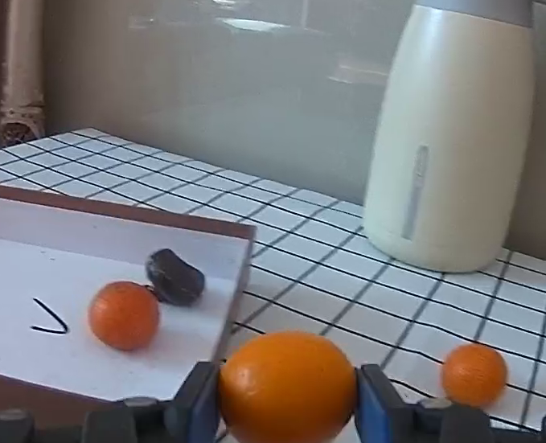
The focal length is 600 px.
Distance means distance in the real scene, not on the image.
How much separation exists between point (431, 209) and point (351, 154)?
19.2 cm

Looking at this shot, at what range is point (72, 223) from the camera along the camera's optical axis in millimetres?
448

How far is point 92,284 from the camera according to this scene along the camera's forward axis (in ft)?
1.36

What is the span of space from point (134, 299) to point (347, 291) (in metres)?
0.18

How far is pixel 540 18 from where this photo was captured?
49.8 centimetres

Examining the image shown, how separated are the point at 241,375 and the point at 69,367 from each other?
0.23 metres

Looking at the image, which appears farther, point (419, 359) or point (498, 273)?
point (498, 273)

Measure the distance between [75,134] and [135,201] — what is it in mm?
255

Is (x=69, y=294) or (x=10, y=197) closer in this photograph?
(x=69, y=294)

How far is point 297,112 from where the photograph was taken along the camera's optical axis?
0.68 metres

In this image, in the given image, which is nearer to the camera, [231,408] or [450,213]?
[231,408]

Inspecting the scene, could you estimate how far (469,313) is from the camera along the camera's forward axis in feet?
1.47

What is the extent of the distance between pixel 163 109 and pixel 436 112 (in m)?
0.41

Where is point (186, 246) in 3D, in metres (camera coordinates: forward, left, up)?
(0.441, 0.064, -0.018)

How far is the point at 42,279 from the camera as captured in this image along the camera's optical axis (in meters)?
0.41

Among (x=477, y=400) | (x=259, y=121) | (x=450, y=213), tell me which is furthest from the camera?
(x=259, y=121)

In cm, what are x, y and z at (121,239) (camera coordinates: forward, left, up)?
(44.7, 11.5, -1.4)

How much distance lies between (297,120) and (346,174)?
0.279 feet

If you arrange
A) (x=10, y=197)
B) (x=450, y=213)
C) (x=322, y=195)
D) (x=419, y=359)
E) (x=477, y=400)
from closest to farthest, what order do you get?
(x=477, y=400) < (x=419, y=359) < (x=10, y=197) < (x=450, y=213) < (x=322, y=195)

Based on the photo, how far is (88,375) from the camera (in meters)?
0.33

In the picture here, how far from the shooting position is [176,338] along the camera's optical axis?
0.37 m

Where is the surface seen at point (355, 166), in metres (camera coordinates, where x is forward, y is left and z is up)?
(0.663, -0.091, 0.061)

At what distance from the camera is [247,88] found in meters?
0.70
